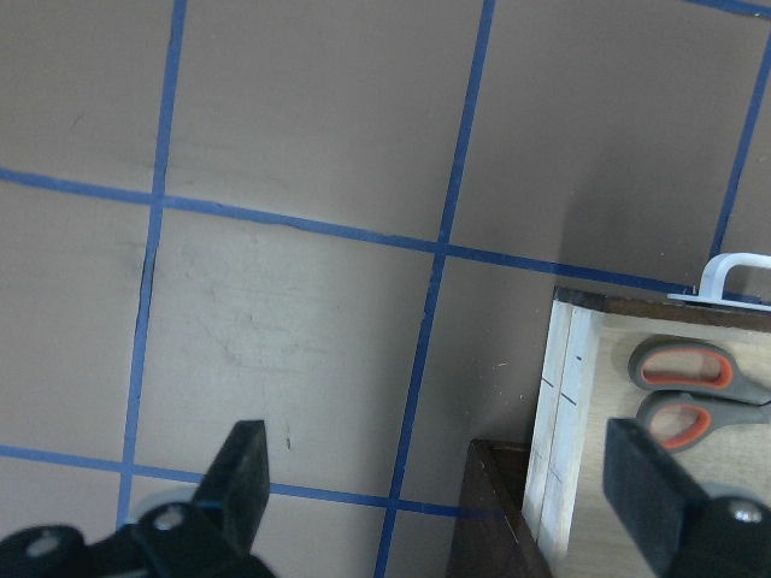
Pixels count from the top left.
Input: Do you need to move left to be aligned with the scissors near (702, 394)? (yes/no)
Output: No
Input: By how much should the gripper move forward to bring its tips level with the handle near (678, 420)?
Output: Still 21.4 centimeters.
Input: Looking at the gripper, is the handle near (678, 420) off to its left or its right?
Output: From what I can see, right.
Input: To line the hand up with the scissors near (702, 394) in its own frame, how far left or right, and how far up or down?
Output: You'd move 19.3 centimeters to the right and 7.9 centimeters down.
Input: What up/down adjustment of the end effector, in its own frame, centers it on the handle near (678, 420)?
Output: For the arm to point straight at the handle near (678, 420), its up/down shift in the gripper's own frame is 9.7 centimeters down.
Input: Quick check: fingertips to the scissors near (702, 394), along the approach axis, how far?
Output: Looks like 21.6 centimeters.
